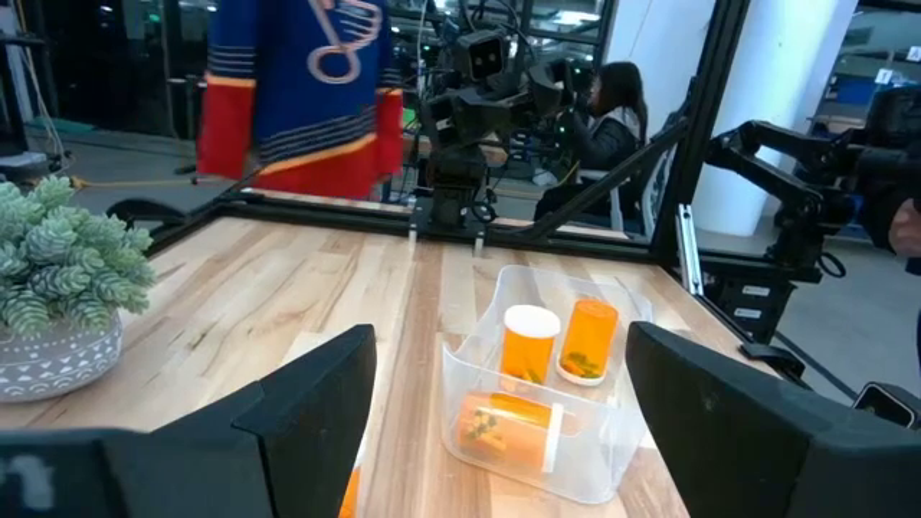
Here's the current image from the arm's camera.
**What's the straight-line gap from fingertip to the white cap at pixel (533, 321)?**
282 mm

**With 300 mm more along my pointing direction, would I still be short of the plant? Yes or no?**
no

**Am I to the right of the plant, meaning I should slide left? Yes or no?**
yes

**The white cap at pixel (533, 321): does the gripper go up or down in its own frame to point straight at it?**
down

